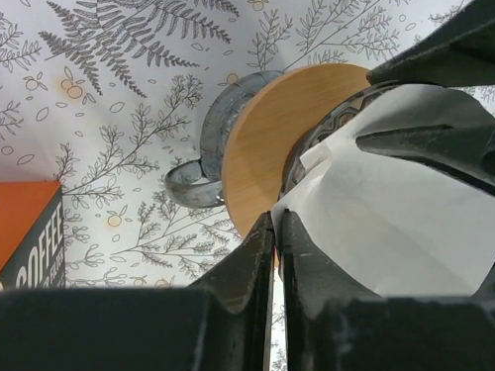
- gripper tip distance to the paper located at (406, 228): 5.9 centimeters
